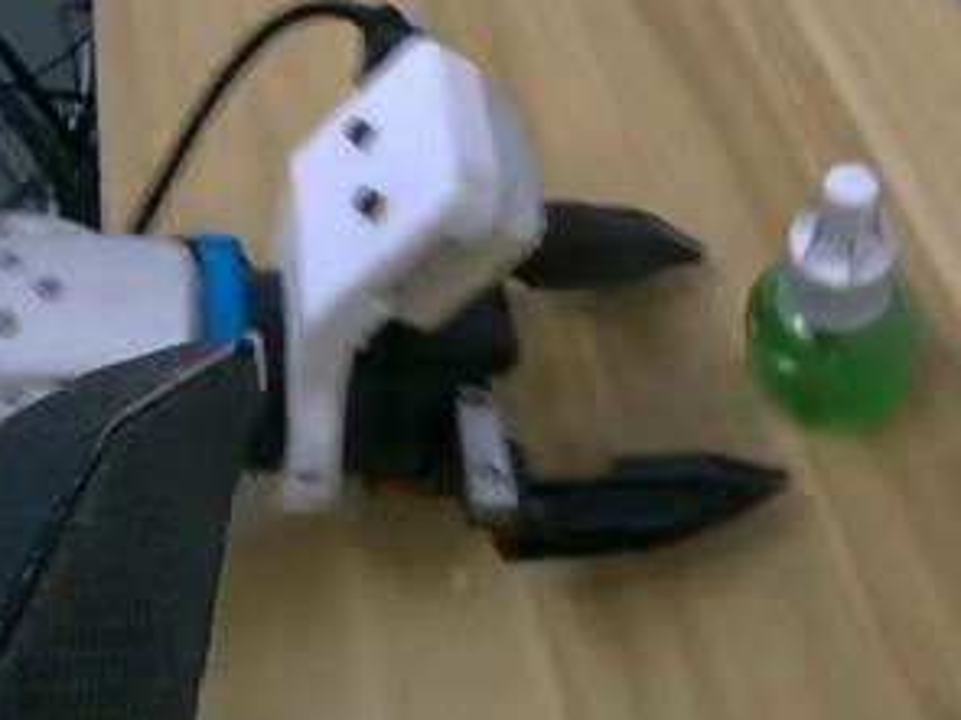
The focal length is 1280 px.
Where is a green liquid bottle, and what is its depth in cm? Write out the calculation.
Pixel: (832, 314)
Opposite edges: (746, 325), (899, 282)
Span in pixels = sqrt((899 - 746)^2 + (325 - 282)^2) = 159 px
True span ≈ 4.3 cm
Depth = focal length * true span / span in pixels = 1280 * 4.3 / 159 = 34.6 cm
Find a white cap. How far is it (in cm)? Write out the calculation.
Pixel: (838, 249)
Opposite edges: (789, 247), (894, 247)
Span in pixels = 894 - 789 = 105 px
True span ≈ 2.6 cm
Depth = focal length * true span / span in pixels = 1280 * 2.6 / 105 = 31.7 cm
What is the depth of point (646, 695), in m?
0.305
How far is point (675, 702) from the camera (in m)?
0.304
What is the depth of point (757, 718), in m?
0.300
